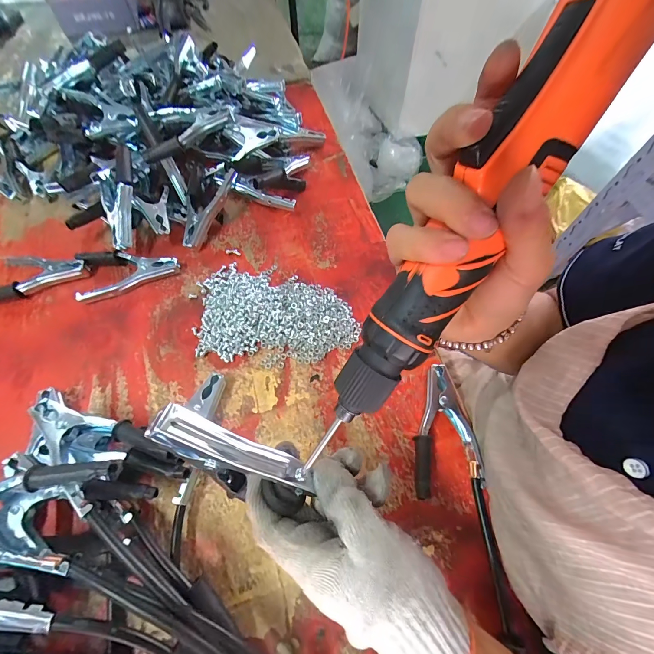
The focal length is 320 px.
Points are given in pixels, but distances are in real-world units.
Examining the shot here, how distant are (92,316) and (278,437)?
0.316 m

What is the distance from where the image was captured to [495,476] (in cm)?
26.2

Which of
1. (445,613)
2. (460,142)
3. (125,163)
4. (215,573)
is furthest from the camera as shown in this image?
(125,163)

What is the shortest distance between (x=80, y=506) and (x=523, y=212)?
365 mm

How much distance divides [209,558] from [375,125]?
1.934m

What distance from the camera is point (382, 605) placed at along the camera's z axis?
0.170 meters

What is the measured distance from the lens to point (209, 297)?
44.4 centimetres

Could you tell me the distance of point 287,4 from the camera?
6.035ft

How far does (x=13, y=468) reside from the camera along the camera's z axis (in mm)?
318

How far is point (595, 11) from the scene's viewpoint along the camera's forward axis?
0.114 m

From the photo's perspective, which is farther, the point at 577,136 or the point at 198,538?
the point at 198,538

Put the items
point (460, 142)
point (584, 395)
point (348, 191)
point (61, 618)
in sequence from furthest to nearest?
point (348, 191) → point (61, 618) → point (584, 395) → point (460, 142)

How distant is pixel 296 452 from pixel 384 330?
0.136m

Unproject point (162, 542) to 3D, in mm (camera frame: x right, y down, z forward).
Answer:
(-167, 219, 321)

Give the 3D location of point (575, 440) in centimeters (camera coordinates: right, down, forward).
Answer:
(16.4, 7.5, 20.9)

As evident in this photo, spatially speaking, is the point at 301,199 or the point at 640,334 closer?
the point at 640,334

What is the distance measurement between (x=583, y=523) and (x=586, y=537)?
1.8cm

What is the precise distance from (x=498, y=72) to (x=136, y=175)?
0.562 meters

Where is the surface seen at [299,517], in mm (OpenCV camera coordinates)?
(-19, 132, 218)

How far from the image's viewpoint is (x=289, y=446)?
243mm

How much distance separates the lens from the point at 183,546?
318mm

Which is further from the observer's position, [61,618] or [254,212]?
[254,212]

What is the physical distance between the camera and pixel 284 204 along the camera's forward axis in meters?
0.502
